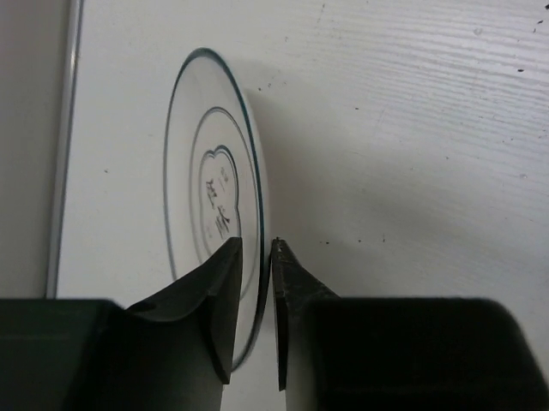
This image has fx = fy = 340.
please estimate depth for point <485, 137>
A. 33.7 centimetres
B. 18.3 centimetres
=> B.
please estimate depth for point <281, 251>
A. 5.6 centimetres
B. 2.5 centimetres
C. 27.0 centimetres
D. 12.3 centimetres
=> D.
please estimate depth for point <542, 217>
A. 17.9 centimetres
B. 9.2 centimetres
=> A.
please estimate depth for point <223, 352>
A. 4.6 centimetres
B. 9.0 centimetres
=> B.
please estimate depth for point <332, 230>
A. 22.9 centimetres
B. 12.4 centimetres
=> A.
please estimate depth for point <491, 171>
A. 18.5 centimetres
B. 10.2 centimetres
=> A.
